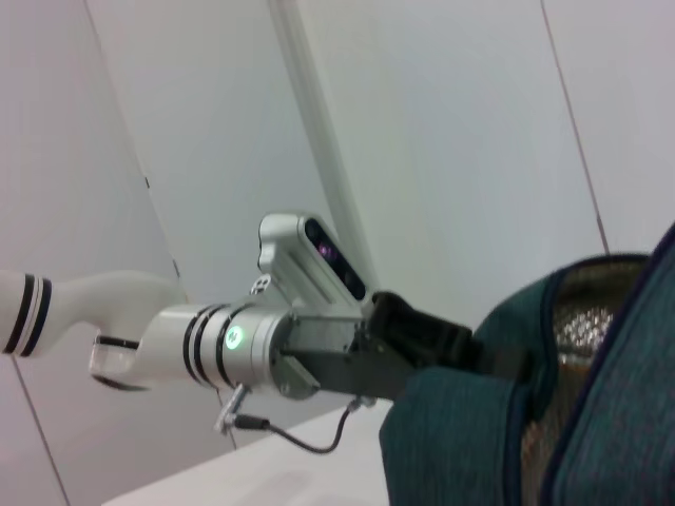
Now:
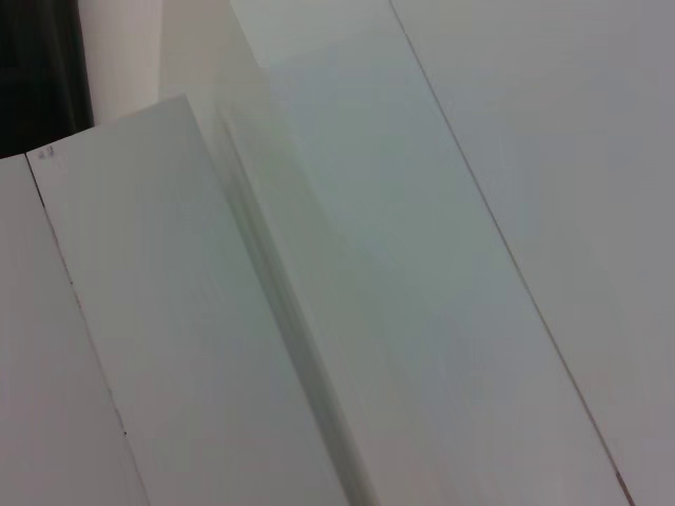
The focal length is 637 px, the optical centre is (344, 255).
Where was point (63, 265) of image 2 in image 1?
[86, 15]
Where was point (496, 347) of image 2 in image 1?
[505, 109]
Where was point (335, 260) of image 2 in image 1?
[361, 31]
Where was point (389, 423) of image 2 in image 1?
[392, 193]
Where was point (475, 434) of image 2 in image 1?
[470, 196]
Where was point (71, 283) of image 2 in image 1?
[93, 34]
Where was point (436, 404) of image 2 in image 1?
[439, 171]
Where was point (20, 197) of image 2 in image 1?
out of view
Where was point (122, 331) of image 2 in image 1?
[143, 90]
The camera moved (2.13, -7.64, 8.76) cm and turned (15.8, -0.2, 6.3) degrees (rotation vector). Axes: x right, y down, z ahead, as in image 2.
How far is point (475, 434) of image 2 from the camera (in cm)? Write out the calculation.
Same point in image 1: (470, 196)
Lens distortion: small
Without the rotation = (470, 196) rotated by (-15.8, 0.2, -6.3) degrees = (476, 359)
Parallax in y = 359 - 434 = -75 px
Pixels from centre = 359 - 255 = 104 px
Depth = (focal length * move down - pixels from centre * move ahead) / parallax = (637 * (-7.64) - 104 * 8.76) / (-75) = (-4866.68 - 911.04) / (-75) = -5777.72 / (-75) = 77.0 cm
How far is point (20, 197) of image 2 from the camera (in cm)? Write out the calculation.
Same point in image 1: out of view, so can't triangulate
Depth: about 139.6 cm
